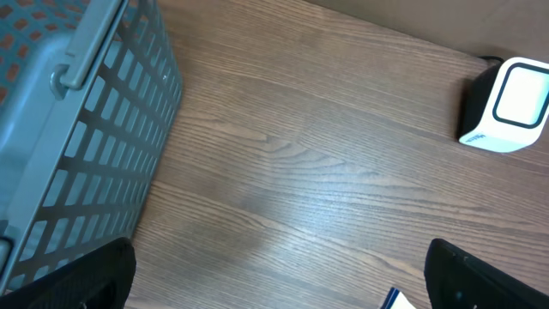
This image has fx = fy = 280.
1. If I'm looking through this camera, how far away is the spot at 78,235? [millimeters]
237 mm
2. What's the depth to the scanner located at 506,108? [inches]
15.8 in
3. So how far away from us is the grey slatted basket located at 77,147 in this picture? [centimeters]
20.3 cm
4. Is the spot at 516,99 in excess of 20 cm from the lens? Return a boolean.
true
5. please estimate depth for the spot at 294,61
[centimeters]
47.5 cm
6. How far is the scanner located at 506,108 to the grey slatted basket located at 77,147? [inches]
20.6 in
